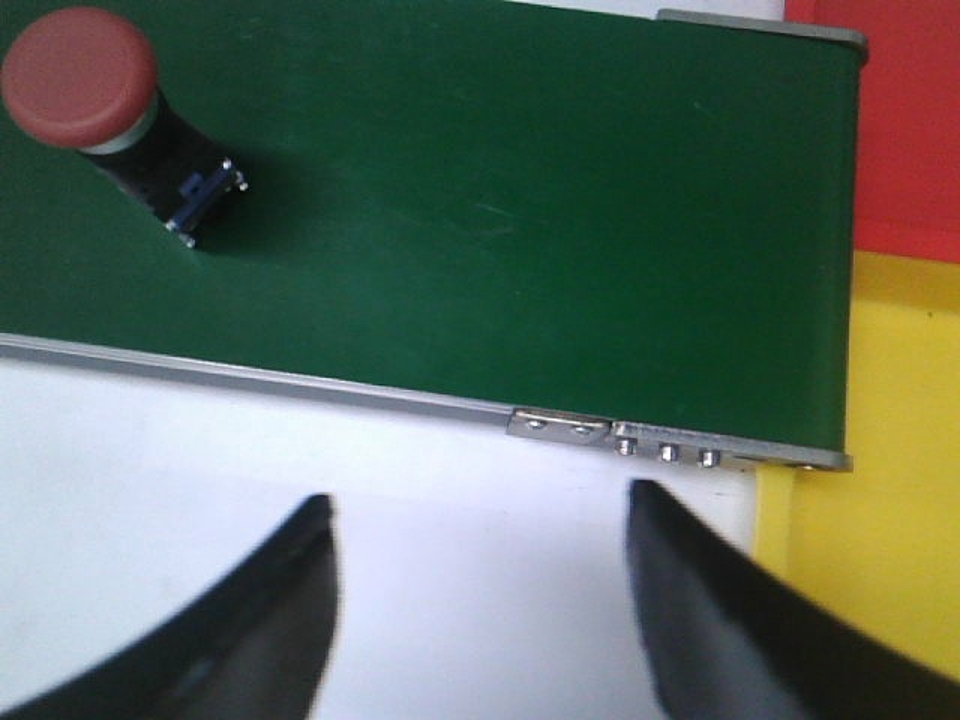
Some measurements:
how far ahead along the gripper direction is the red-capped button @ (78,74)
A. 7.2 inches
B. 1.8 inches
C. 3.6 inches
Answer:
C
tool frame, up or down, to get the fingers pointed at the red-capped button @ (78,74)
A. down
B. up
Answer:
B
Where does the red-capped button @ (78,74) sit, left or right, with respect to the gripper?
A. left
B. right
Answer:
A
